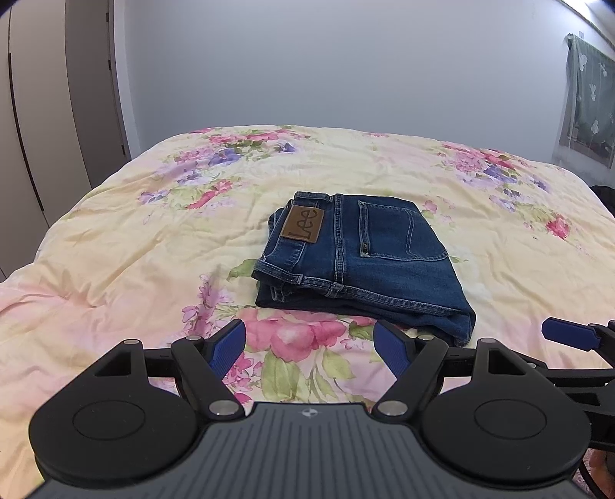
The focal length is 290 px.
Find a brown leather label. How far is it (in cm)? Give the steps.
Position in the image: (304, 220)
Edges: (286, 219), (320, 226)
Size in pixels = sqrt((320 - 286)^2 + (226 - 219)^2) = 35 px
Real size ≈ 5.3 cm
Distance from the camera = focal length * real size / size in pixels = 290 * 5.3 / 35 = 43.9 cm
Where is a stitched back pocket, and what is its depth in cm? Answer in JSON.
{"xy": [391, 233], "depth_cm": 41.8}
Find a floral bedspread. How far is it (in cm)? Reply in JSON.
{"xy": [152, 258], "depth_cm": 37.9}
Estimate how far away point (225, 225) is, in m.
0.461
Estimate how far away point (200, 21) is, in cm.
160.3
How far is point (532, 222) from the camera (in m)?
0.505
